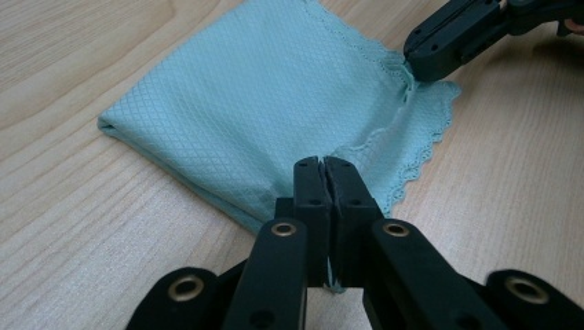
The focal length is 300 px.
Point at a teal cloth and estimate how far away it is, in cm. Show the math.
Pixel: (278, 91)
Edges: (183, 44), (402, 191)
Apparent size = √((402 - 183)² + (191 - 44)²) = 264 px
Physical size ≈ 12.3 cm
Distance = focal length · physical size / apparent size = 300 · 12.3 / 264 = 14.0 cm
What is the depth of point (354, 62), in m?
0.16
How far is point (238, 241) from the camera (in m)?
0.11
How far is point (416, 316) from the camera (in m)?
0.05
